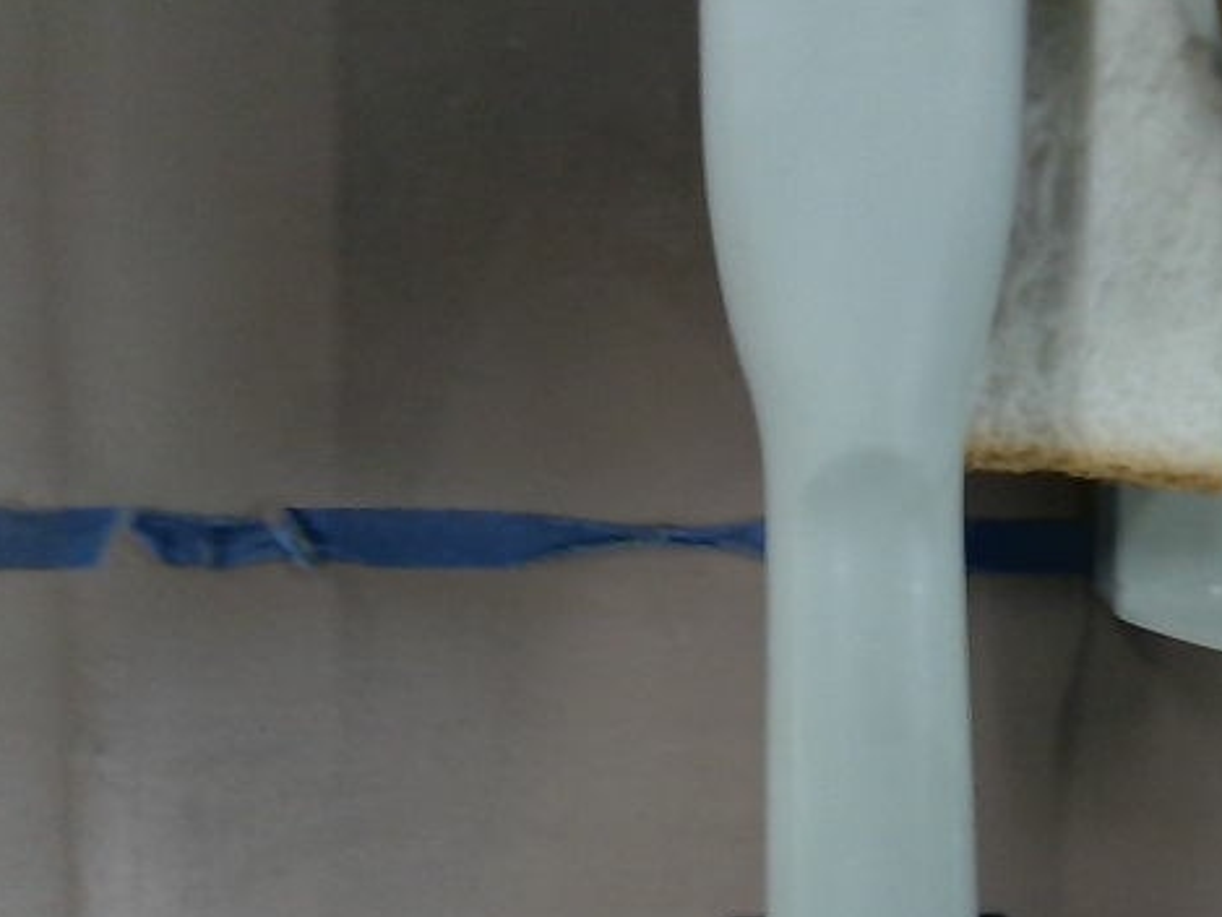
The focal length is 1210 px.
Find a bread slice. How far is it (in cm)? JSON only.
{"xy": [1168, 251], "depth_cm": 16.9}
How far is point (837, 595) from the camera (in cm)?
13.3
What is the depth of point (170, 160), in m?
0.19
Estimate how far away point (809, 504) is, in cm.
13.5
